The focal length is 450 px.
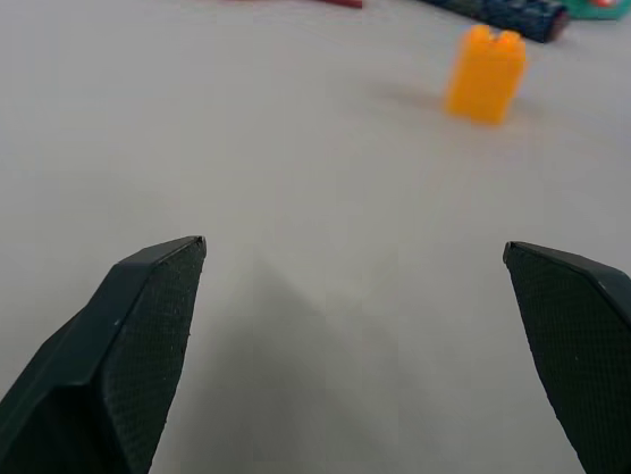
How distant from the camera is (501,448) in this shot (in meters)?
0.090

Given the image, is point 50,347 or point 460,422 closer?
point 50,347

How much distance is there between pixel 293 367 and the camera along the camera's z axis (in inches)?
4.20

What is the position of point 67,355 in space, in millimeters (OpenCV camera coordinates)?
(-32, 15, 59)

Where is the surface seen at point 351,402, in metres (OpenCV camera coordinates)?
(0.008, 0.037, 0.102)

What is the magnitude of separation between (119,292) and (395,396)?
6.6 cm

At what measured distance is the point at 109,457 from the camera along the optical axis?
63mm

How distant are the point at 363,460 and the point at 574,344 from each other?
0.153ft

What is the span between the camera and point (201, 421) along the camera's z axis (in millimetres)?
89

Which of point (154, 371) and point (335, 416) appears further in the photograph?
point (335, 416)

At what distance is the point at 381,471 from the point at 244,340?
0.043m

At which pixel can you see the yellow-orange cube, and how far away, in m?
(486, 74), 0.229 m

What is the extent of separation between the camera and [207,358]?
103mm

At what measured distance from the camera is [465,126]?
22.8 centimetres

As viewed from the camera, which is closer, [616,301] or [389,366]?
[616,301]

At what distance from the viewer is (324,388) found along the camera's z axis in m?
0.104

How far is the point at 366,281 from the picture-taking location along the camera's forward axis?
0.433 feet

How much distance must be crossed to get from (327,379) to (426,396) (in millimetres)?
23
